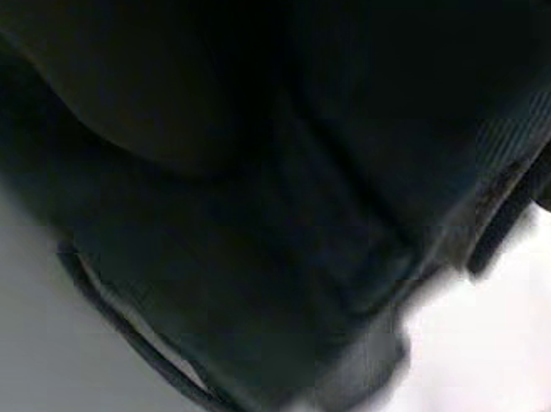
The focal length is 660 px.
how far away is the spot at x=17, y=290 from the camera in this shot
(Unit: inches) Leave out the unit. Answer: 6.3
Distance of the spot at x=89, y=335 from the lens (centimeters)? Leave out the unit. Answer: 16.7
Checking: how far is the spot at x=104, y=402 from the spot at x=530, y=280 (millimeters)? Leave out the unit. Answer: 307
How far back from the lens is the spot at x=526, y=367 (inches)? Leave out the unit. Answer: 13.0
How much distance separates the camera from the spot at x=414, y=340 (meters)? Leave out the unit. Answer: 0.266
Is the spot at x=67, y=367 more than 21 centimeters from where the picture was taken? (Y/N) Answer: N.
